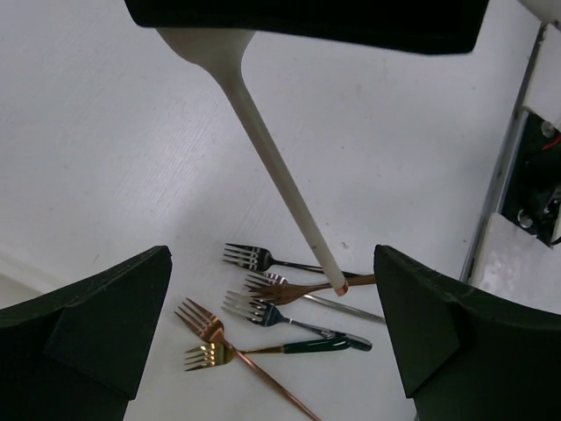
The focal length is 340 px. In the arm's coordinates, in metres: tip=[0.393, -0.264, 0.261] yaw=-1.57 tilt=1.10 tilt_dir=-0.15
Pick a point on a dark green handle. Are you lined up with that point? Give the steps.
Dark green handle: at (334, 344)
Where the gripper would land if lowered straight down: (213, 270)
Error right in the picture ≈ 0.140 m
Error up in the picture ≈ -0.083 m
Picture right, in the arm's axes = (cos(yaw), sin(yaw)) = (cos(-1.57), sin(-1.57)) = (0.001, -1.000)
Picture up, in the arm's axes = (-sin(yaw), cos(yaw)) = (1.000, 0.001)
Move = error right · picture right + error up · picture up = 0.140 · (0.001, -1.000) + (-0.083) · (1.000, 0.001) = (-0.083, -0.140) m
Target = tip + move = (0.393, -0.264) + (-0.083, -0.140) = (0.310, -0.404) m
Length of the move = √((-0.083)² + (-0.140)²) = 0.163 m
Lined up (within 0.02 m)? 0.163 ≥ 0.02, so no
